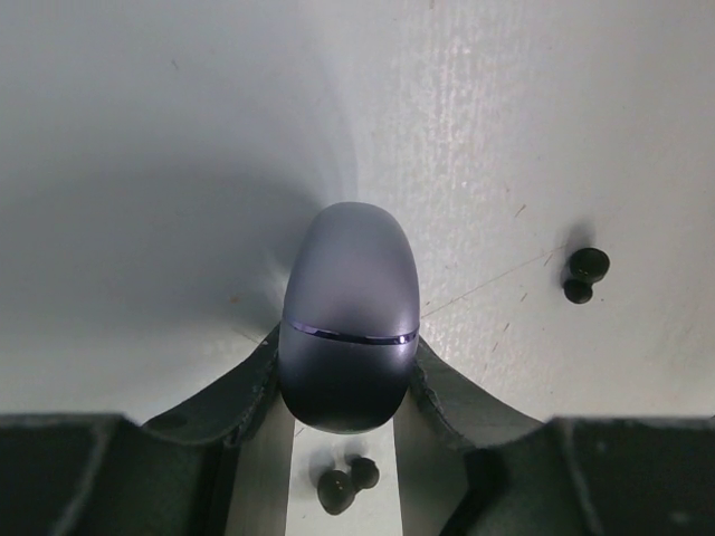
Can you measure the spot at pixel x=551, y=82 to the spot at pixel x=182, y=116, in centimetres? Approx. 12.1 cm.
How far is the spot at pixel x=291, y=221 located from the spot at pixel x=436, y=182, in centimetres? Approx. 5.1 cm.
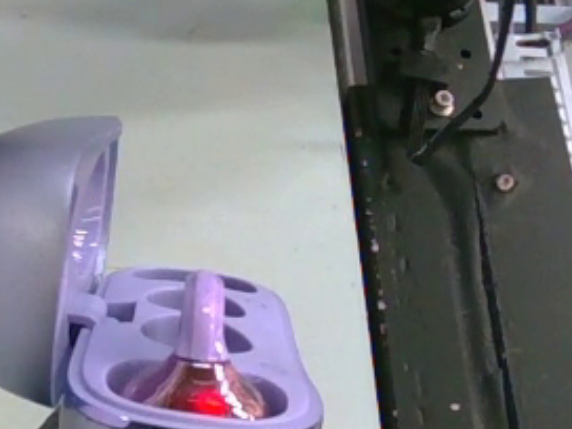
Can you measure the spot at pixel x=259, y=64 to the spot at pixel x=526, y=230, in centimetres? Approx. 17.1 cm.
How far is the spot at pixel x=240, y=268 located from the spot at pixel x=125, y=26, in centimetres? Approx. 15.8 cm.
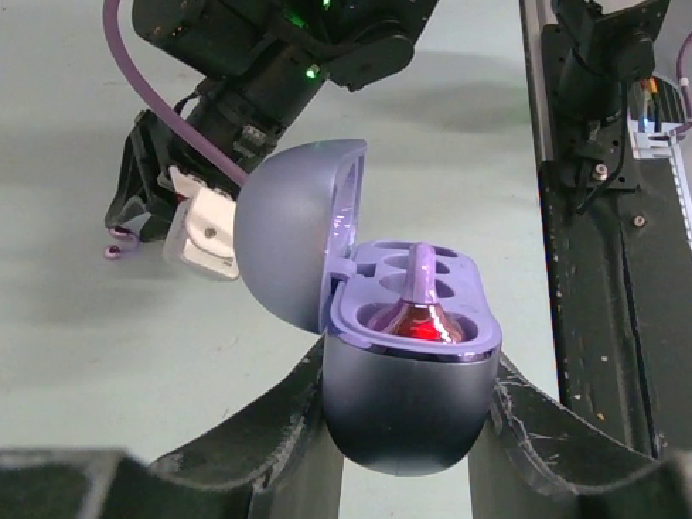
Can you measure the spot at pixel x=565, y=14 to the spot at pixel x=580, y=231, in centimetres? Approx. 17.4 cm.
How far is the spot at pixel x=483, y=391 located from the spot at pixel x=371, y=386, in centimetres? Approx. 1.7 cm.
